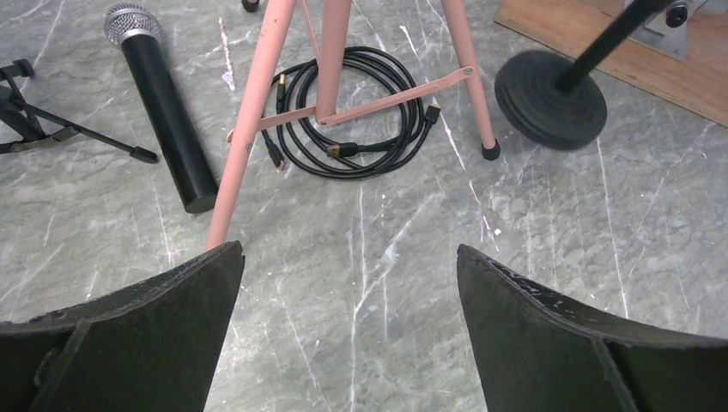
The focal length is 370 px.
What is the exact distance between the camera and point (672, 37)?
0.53 meters

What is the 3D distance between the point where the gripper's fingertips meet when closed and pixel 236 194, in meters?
0.14

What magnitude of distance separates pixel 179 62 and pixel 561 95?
408mm

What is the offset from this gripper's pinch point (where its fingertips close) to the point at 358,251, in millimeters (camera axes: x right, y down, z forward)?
(2, 25, 214)

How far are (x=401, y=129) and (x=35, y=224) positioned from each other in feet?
1.17

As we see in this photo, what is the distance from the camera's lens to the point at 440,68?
0.46 metres

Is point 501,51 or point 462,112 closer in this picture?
point 462,112

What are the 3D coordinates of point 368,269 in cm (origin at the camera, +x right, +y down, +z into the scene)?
(0.5, 5.9, 35.8)

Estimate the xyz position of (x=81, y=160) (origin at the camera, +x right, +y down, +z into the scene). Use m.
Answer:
(-0.270, -0.046, 0.352)

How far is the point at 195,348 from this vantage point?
10.8 centimetres

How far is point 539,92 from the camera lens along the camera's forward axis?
1.215 feet

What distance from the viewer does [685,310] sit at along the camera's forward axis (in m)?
0.40

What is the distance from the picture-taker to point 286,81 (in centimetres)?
41.7

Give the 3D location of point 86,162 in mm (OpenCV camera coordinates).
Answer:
(-265, -44, 352)

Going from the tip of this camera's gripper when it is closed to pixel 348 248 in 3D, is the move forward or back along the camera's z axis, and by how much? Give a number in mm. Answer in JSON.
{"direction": "forward", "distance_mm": 213}

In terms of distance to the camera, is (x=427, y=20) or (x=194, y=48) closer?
(x=194, y=48)

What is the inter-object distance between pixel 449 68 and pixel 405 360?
0.34 metres

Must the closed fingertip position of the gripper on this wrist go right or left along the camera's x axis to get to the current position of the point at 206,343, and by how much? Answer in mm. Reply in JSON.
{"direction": "left", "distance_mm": 43}

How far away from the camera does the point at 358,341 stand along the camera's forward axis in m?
0.33

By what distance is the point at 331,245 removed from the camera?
0.36 metres

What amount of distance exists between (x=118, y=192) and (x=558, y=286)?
0.45 metres

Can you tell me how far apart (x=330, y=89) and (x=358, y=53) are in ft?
0.48

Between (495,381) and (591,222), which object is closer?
(495,381)

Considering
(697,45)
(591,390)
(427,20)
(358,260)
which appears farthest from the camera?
(697,45)

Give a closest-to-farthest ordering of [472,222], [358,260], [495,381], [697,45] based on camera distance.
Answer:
1. [495,381]
2. [358,260]
3. [472,222]
4. [697,45]

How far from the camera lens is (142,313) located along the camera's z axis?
8.2 cm
